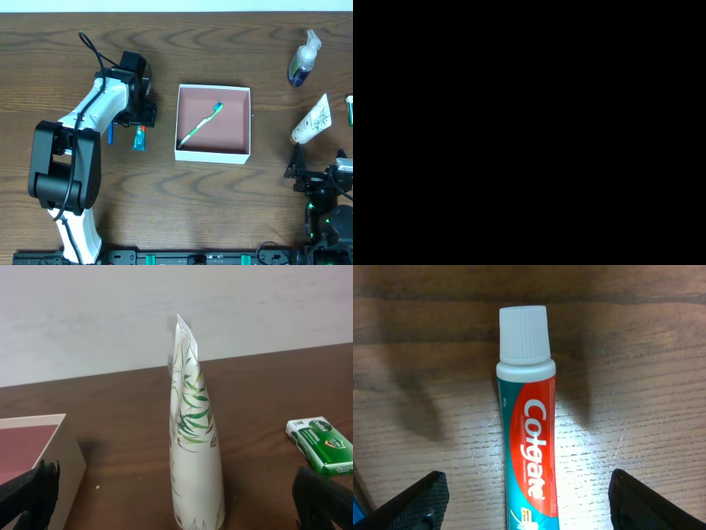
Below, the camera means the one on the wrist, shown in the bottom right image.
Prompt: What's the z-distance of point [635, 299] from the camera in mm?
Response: 95 millimeters.

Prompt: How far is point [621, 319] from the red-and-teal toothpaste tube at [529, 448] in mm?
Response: 64 millimeters.

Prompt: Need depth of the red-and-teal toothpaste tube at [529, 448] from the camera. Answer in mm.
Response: 91 millimeters.

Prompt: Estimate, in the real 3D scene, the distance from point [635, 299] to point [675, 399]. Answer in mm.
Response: 51 millimeters.

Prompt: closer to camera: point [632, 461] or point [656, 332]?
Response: Point [656, 332].

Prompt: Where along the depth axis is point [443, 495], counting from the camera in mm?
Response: 99 millimeters.

